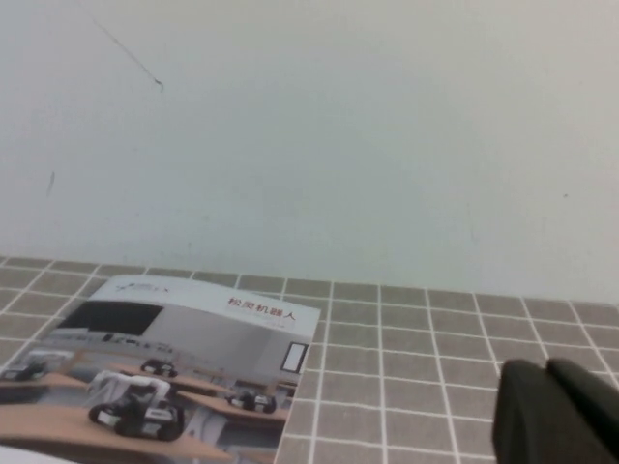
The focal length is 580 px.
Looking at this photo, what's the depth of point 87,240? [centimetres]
Roughly 60.1 centimeters.
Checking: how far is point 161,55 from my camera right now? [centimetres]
That's 51.0 centimeters.
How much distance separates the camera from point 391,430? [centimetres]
40.9 centimeters from the camera.
